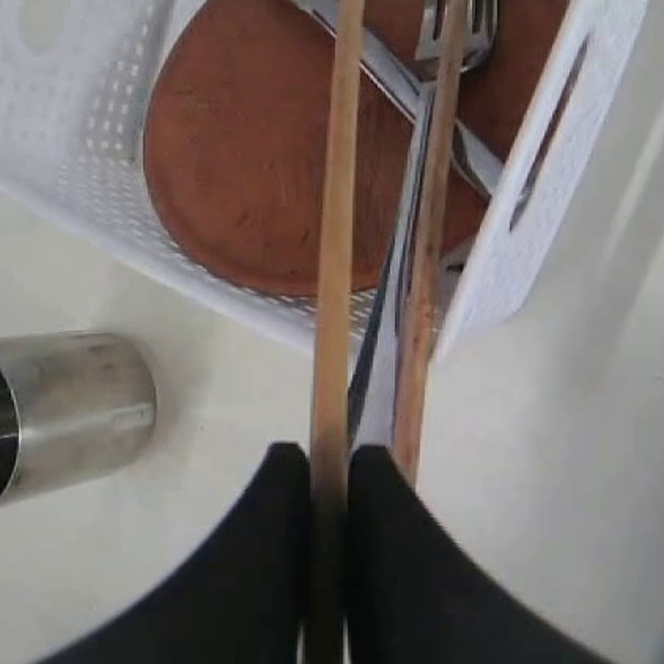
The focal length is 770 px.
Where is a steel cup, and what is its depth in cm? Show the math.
Location: (27, 416)
Opposite edges: (13, 336), (51, 488)
Size in pixels = sqrt((51 - 13)^2 + (488 - 336)^2) = 157 px
True size ≈ 6.1 cm
Depth = focal length * true size / size in pixels = 770 * 6.1 / 157 = 29.9 cm
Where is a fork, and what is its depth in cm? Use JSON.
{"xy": [480, 32], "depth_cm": 23.7}
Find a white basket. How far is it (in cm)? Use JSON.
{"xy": [43, 150], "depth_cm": 31.5}
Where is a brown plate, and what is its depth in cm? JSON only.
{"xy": [263, 150], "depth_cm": 26.7}
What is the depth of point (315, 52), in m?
0.272
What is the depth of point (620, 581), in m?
0.255
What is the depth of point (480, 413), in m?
0.277
